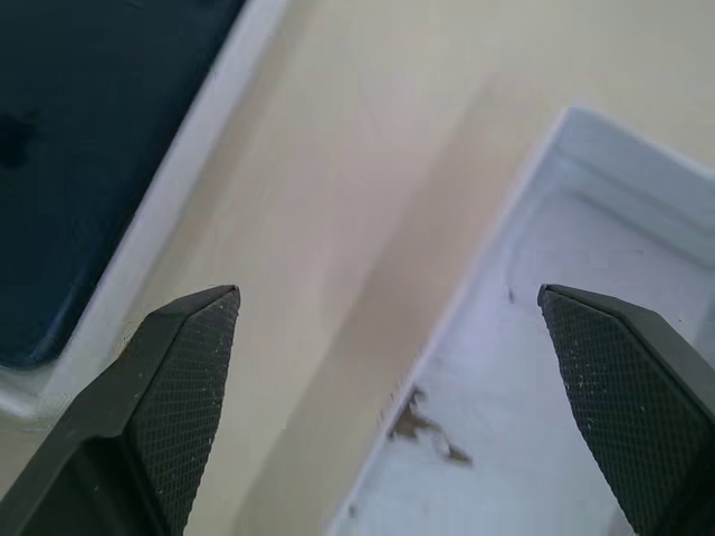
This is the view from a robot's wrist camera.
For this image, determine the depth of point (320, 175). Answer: 6.1 in, roughly.
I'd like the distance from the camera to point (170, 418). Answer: It's roughly 2.6 in from the lens.
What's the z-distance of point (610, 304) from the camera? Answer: About 3.2 in.
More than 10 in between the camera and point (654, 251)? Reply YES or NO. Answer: NO
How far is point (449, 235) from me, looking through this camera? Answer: Point (449, 235) sits about 6.0 in away.
